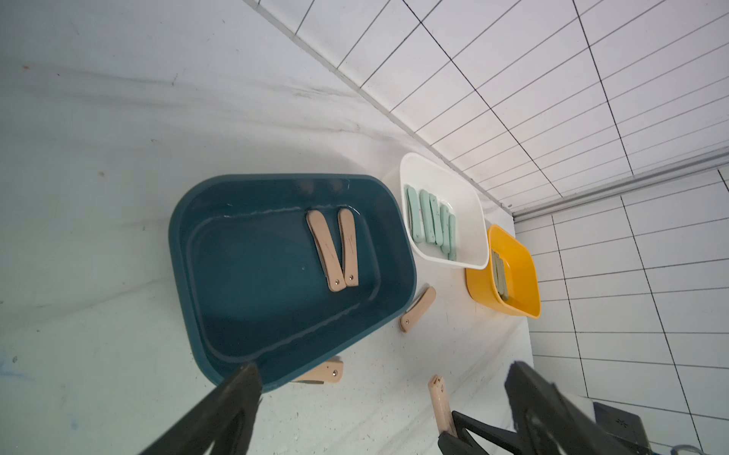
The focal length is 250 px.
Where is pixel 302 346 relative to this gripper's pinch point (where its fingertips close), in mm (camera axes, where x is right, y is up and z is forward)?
(-75, -61, 163)

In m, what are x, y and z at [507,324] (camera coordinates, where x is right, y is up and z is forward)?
(0.319, -0.222, 0.633)

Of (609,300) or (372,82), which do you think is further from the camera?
(609,300)

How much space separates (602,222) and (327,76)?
2.656ft

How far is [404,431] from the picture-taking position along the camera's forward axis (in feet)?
1.138

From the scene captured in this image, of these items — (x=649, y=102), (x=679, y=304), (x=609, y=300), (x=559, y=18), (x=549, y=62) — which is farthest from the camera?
(x=609, y=300)

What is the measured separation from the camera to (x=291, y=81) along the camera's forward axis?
357 mm

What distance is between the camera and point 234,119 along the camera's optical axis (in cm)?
29.0

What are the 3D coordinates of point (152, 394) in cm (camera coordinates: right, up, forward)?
(-17.3, -11.9, 19.6)

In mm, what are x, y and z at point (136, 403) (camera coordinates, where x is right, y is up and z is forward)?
(-179, -121, 189)

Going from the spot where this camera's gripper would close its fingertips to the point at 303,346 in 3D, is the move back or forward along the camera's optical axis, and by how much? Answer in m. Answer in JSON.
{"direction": "forward", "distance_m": 0.162}

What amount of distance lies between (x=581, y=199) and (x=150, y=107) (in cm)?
96.4

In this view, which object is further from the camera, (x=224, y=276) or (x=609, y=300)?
(x=609, y=300)

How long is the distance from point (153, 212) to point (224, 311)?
0.101 meters

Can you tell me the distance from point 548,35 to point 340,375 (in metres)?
0.543

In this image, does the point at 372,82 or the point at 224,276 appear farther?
the point at 372,82

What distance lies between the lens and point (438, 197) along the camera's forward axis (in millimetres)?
533

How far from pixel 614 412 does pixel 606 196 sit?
2.473ft

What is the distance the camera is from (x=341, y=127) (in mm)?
402

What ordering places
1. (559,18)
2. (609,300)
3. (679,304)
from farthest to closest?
1. (609,300)
2. (679,304)
3. (559,18)

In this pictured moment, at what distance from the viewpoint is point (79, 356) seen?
177 mm

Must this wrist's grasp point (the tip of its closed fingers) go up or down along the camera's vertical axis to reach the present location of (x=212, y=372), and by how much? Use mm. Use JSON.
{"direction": "down", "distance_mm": 40}

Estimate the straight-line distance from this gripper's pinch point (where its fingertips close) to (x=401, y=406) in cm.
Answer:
31.5

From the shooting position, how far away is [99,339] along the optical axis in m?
0.185

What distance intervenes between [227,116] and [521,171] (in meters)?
0.680

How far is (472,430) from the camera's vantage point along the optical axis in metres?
0.241

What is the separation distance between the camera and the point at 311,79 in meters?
0.383
